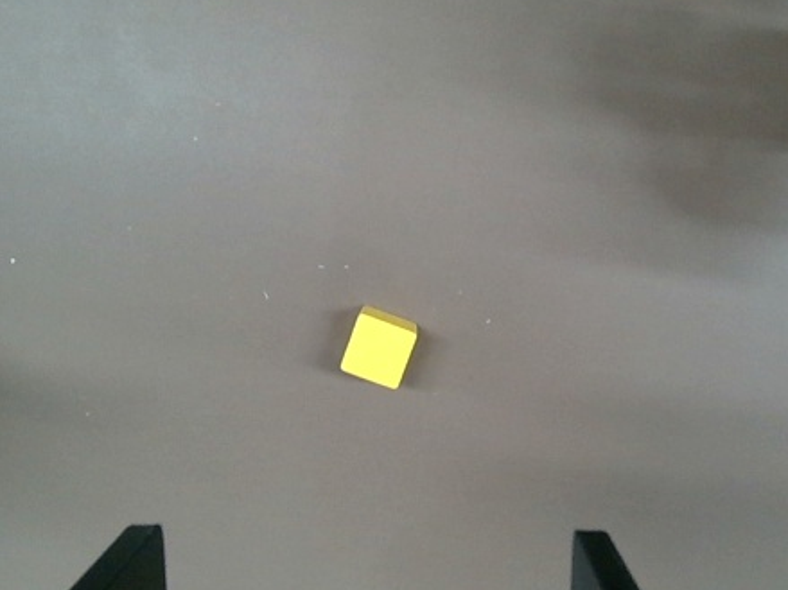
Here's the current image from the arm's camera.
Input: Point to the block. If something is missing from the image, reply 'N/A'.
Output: [381, 347]
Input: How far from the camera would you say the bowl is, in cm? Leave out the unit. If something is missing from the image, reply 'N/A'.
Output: N/A
